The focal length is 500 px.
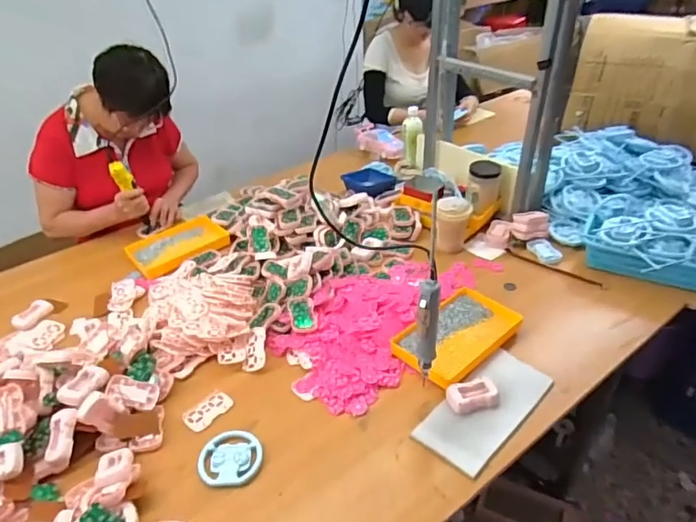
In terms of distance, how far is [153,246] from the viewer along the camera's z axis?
4.432 ft

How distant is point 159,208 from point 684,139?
5.285ft

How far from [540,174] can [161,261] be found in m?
0.997

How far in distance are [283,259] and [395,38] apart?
124.8 centimetres

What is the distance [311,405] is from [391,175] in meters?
0.910

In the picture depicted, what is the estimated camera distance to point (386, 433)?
33.53 inches

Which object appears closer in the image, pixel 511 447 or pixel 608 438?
pixel 511 447

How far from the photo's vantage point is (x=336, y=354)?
3.196 ft

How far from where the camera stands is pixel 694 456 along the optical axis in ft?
5.616

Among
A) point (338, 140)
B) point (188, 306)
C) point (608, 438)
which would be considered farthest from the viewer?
point (338, 140)

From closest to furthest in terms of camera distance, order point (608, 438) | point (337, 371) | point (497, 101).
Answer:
point (337, 371) < point (608, 438) < point (497, 101)

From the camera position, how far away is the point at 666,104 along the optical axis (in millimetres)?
1551

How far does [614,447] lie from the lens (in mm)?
1685

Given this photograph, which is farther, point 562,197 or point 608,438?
point 608,438

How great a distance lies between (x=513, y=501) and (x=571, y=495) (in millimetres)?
228

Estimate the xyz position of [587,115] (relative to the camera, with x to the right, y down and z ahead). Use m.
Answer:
(0.782, -0.473, 1.660)

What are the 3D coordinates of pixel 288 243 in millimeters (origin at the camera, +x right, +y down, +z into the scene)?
(-151, -42, 1257)

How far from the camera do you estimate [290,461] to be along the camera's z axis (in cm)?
81.0

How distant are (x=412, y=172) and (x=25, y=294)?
3.770ft

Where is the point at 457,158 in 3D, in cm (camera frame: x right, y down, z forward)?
(31.2, -29.3, 144.5)

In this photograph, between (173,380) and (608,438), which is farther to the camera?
(608,438)

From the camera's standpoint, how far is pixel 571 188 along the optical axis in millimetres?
1334

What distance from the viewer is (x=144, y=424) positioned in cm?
86.2
